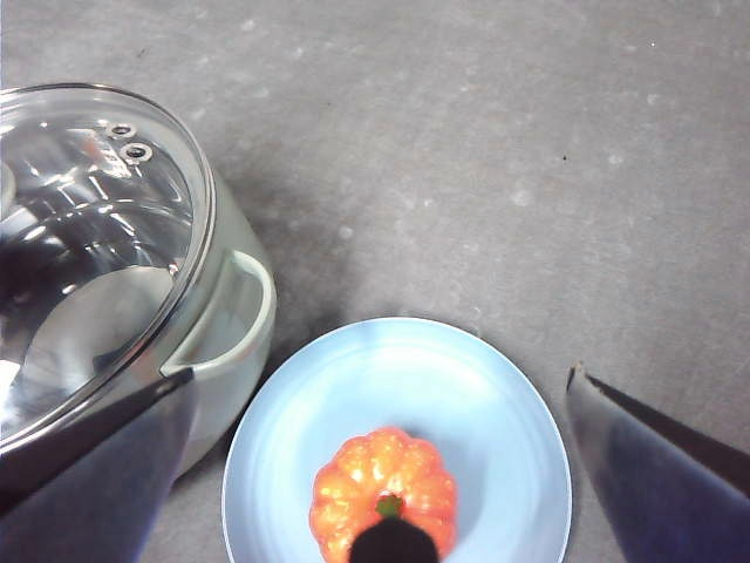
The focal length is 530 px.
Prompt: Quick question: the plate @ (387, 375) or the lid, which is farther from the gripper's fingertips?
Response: lid

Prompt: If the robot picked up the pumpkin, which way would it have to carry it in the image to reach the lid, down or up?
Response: up

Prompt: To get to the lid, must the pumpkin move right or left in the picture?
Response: left

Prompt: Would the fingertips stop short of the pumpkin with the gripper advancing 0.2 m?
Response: no

